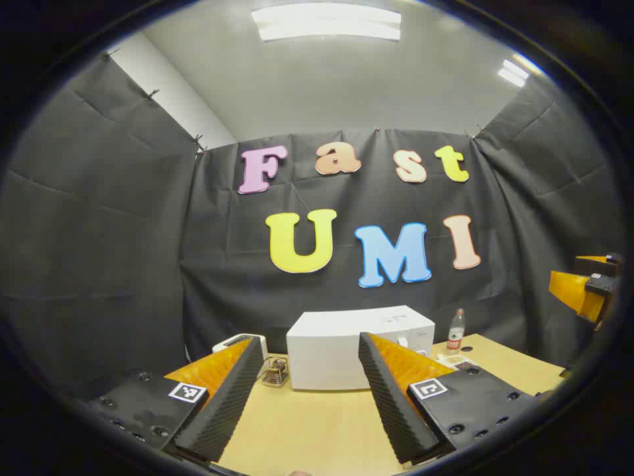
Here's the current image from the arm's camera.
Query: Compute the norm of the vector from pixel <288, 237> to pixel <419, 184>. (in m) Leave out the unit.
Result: 0.805
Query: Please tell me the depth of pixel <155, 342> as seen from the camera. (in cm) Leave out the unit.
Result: 65.4
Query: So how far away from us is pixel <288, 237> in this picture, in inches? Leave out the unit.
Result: 40.4
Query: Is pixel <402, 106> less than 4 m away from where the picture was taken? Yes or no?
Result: Yes
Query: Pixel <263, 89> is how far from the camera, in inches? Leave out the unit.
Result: 72.6
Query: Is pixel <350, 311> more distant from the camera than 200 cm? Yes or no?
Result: No
